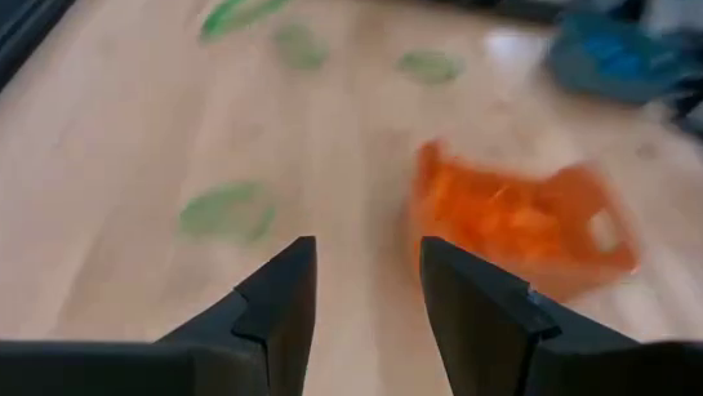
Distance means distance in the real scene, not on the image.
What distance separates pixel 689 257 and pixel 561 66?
10.17 inches

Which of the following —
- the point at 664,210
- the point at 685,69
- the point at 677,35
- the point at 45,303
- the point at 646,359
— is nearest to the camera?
the point at 646,359

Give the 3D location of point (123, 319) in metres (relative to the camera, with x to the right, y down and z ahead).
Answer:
(-0.132, 0.070, 0.236)

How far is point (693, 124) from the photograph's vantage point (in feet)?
1.725

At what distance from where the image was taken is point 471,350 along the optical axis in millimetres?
82

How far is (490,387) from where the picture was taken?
0.245 ft

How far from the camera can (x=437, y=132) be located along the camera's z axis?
40.8cm

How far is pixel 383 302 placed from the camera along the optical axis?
0.283m

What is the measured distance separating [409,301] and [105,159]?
242mm

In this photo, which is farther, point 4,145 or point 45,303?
point 4,145

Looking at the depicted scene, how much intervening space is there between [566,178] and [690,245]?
15.7 cm

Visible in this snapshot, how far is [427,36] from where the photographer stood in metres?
0.519

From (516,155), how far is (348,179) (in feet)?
0.595

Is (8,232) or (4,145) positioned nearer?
(8,232)

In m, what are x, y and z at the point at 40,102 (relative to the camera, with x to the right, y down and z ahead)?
(-0.246, -0.075, 0.315)

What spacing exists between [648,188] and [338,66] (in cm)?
33.9

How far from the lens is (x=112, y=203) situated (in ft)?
0.915

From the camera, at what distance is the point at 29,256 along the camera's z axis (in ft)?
0.799

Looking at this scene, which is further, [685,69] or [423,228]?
[685,69]

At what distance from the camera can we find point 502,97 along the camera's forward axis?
0.473 m

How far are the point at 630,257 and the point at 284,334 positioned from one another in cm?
30.0

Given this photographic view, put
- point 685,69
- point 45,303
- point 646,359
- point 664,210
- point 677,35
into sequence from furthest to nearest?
point 677,35 → point 685,69 → point 664,210 → point 45,303 → point 646,359

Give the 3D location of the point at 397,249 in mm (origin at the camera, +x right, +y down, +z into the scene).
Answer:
(34, 38, 312)
